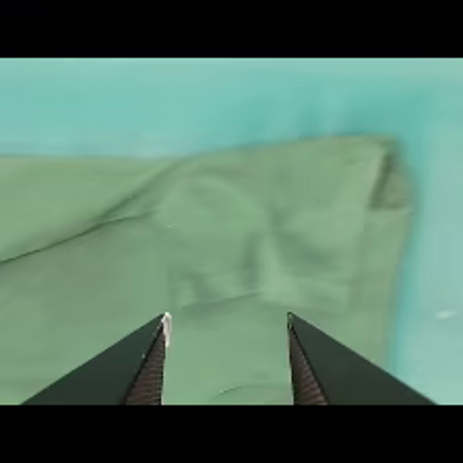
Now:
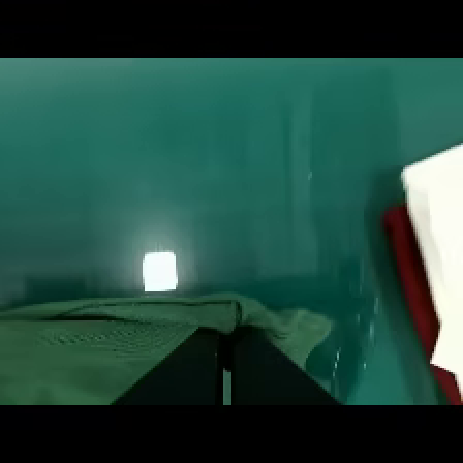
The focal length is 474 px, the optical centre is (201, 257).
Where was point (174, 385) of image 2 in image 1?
on the gripper
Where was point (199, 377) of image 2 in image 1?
on the gripper
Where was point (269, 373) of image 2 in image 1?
on the gripper
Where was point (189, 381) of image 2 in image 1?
on the gripper
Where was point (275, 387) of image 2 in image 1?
on the gripper
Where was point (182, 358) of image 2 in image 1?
on the gripper
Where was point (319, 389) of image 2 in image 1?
on the gripper
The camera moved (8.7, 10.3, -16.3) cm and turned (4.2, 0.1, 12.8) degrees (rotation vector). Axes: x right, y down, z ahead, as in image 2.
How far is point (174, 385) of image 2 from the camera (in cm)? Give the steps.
Same point in image 1: it moves with the camera, so can't triangulate
Depth by eye: about 11.3 cm
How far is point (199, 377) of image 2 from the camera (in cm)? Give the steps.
Same point in image 1: it moves with the camera, so can't triangulate
Depth by eye: about 11.8 cm
